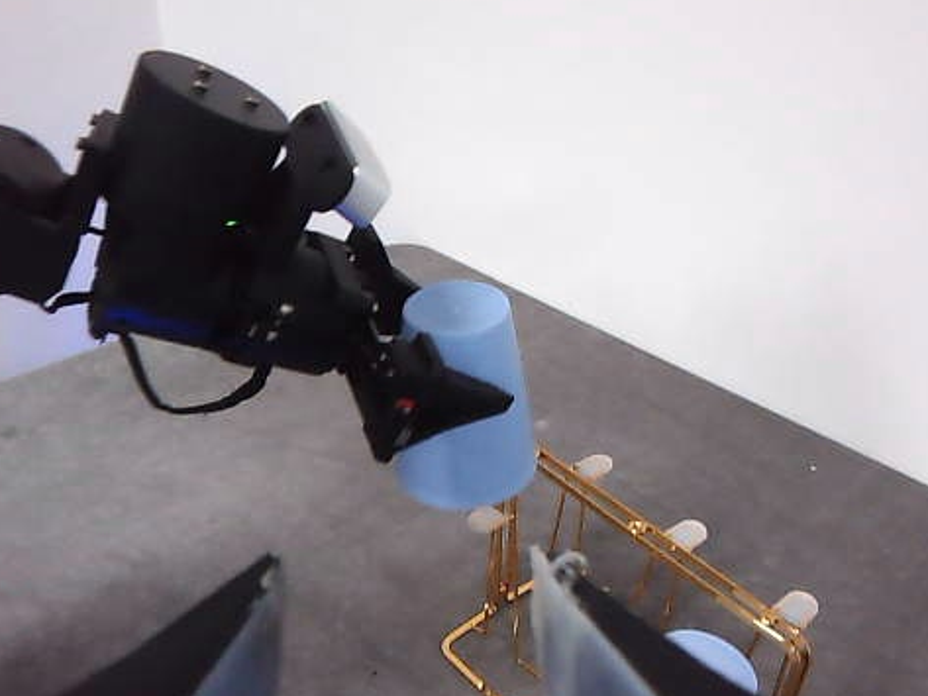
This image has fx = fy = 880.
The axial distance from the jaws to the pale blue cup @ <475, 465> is 11.1 inches.
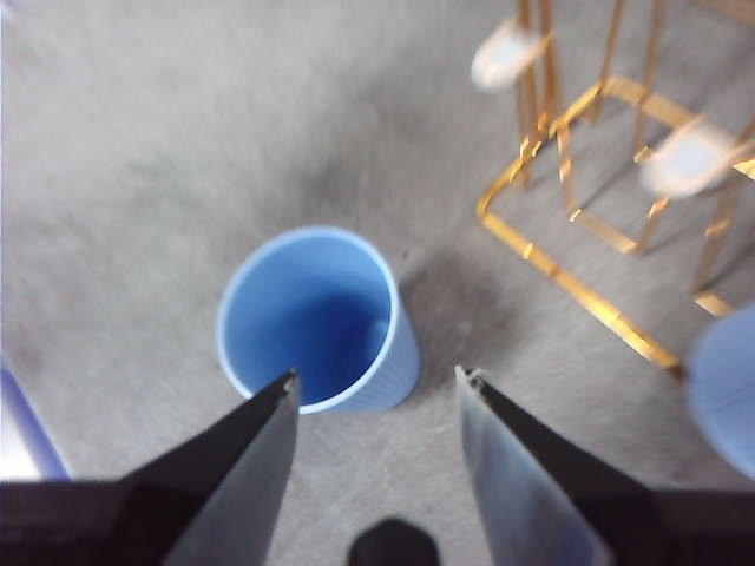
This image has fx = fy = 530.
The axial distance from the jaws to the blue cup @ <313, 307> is 6.1 inches.
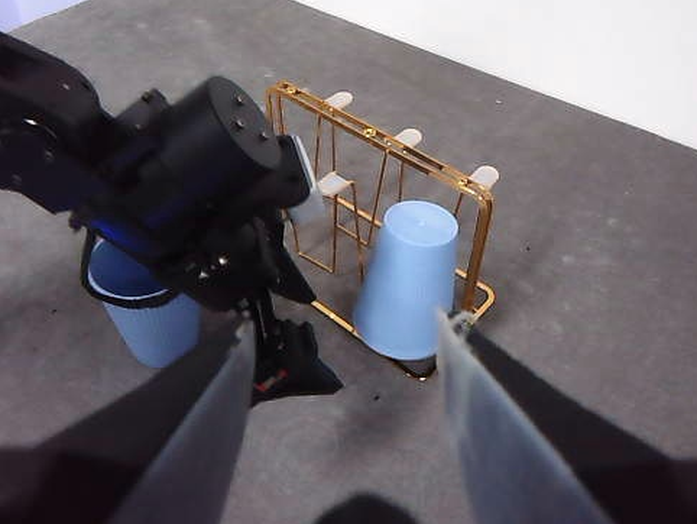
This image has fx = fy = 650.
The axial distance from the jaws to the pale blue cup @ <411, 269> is 12.0 inches.
